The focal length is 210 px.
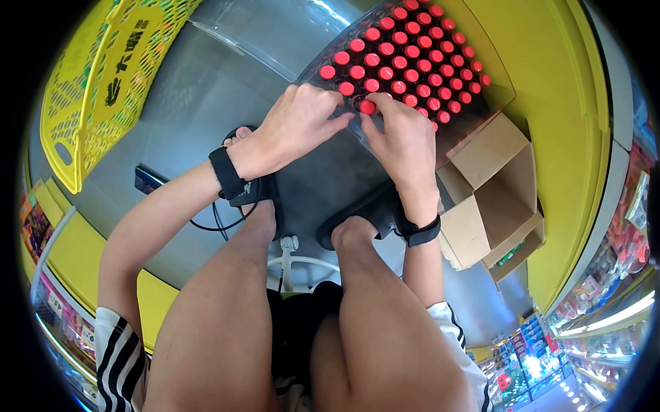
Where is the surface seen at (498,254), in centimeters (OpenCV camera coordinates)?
(41.0, 10.4, 43.4)

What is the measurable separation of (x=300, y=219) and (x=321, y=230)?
0.06m

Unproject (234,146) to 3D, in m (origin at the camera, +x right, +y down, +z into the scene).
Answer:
(-0.126, -0.080, 0.217)

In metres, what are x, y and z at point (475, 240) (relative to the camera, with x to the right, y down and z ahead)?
(0.273, 0.053, 0.367)

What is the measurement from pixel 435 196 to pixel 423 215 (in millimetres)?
33

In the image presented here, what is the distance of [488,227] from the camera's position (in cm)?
41.1

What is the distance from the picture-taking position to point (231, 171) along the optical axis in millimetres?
207

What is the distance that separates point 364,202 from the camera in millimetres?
493

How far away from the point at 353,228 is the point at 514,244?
43.6 cm

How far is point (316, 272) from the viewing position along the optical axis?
0.77 metres

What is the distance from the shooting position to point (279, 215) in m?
0.48

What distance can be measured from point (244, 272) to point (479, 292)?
8.311 feet

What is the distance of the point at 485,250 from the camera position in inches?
15.49

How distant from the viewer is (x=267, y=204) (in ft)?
1.30

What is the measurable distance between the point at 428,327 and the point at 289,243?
425 mm

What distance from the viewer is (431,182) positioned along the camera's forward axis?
0.26m

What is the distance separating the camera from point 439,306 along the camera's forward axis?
0.30m
